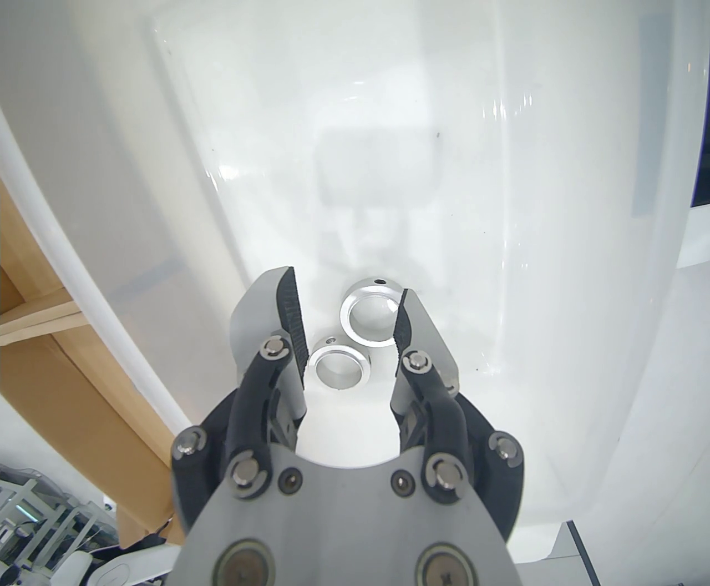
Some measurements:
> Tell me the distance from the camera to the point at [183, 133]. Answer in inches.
6.1
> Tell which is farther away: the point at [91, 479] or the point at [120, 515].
point at [120, 515]
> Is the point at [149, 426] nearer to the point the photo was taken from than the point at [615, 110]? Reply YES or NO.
NO
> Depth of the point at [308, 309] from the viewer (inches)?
7.8
